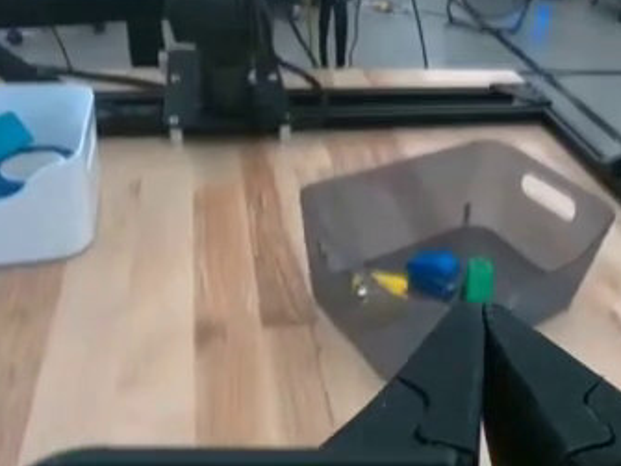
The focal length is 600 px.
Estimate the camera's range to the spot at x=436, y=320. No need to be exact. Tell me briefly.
Looks like 332 mm.
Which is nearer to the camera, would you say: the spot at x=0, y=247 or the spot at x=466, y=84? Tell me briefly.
The spot at x=0, y=247 is closer.
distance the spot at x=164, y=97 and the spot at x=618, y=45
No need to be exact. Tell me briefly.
My estimate is 3918 mm.
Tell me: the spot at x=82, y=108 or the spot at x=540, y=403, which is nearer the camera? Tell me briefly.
The spot at x=540, y=403 is closer to the camera.
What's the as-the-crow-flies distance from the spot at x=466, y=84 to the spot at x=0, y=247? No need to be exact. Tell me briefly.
They're about 551 mm apart.
